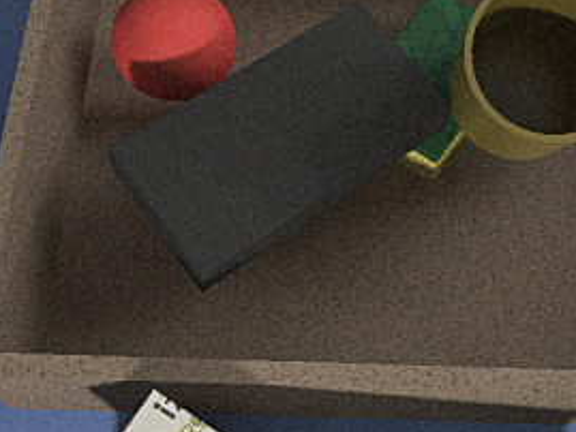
**Question:** Give an estimate of the distance between pixel 517,407 and the mug at 551,63.
**Answer:** Close to 6.8 inches.

**Question:** Pixel 380,317 and pixel 46,140: distance?
**Answer:** About 7.2 inches, straight-line.

**Question:** How far is the mug at 551,63 from where the picture was taken?
**Answer:** Around 18.0 inches.

**Question:** What's the depth to pixel 46,140?
**Answer:** 18.0 inches, roughly.

**Question:** I'd like to know the distance between pixel 103,317 and pixel 463,219.
**Answer:** Roughly 7.3 inches.

**Question:** Where along the depth axis is pixel 103,317, counting from the camera?
**Answer:** It's roughly 18.5 inches from the lens.

**Question:** Where along the depth axis is pixel 463,219, counting from the camera?
**Answer:** Its depth is about 18.8 inches.

**Question:** Can you tell how far pixel 517,407 is from the camera?
**Answer:** It's about 15.9 inches away.

